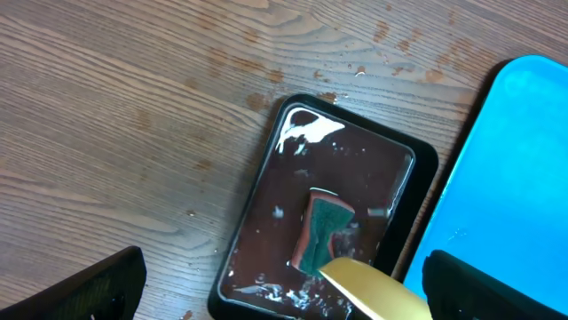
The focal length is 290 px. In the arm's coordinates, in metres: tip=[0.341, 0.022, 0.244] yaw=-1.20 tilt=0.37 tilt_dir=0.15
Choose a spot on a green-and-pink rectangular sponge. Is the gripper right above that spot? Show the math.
Green-and-pink rectangular sponge: pixel (321, 233)
Where the gripper would land: (266, 169)
Offset right in the image ≈ 0.064 m
Offset up in the image ≈ -0.071 m
Image right, in the arm's axes = (cos(yaw), sin(yaw)) = (cos(-1.20), sin(-1.20)) = (0.362, -0.932)
Image up, in the arm's axes = (-sin(yaw), cos(yaw)) = (0.932, 0.362)
Move = offset right × image right + offset up × image up = 0.064 × (0.362, -0.932) + (-0.071) × (0.932, 0.362) = (-0.043, -0.085) m
Goal = tip + move = (0.341, 0.022) + (-0.043, -0.085) = (0.298, -0.063) m
Length of the move = √((-0.043)² + (-0.085)²) = 0.095 m
Lined up (within 0.02 m)? 0.095 ≥ 0.02, so no
